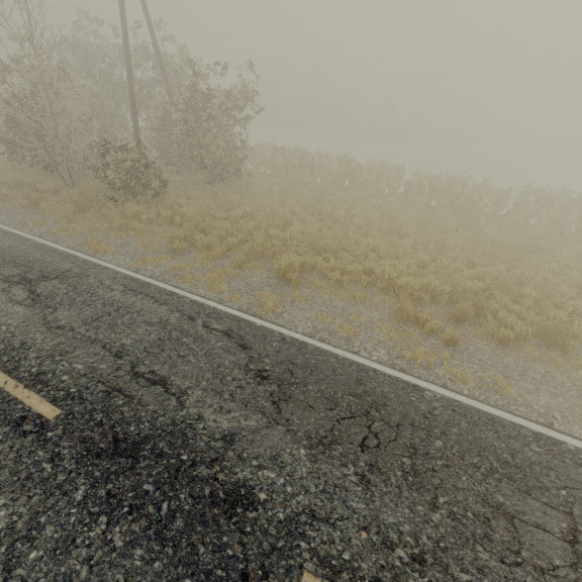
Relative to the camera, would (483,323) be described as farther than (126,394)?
Yes

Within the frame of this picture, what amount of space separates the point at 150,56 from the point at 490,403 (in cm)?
2344

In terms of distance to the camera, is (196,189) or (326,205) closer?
(326,205)

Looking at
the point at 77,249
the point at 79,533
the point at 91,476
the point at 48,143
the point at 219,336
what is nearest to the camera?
the point at 79,533

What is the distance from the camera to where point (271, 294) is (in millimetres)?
8351

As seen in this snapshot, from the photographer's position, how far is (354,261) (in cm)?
962

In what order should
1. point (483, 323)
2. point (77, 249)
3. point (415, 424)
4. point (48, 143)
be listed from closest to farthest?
point (415, 424) < point (483, 323) < point (77, 249) < point (48, 143)

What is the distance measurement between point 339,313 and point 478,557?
5.10 m

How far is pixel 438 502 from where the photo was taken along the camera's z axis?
4118 mm

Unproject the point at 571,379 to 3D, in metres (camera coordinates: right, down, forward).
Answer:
(5.83, 1.83, 6.44)

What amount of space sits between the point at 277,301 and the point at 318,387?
3105 mm

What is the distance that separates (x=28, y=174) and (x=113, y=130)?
270 inches

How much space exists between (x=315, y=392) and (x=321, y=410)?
38 centimetres

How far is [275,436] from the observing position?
479cm

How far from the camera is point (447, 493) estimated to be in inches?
166

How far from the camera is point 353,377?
5.94m

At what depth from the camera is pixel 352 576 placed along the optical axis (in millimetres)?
3446

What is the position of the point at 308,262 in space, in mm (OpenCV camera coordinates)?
(550, -881, 9728)

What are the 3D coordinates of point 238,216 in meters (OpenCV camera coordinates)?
(-2.19, -3.14, 13.23)

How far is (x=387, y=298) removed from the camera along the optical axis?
8.71 metres
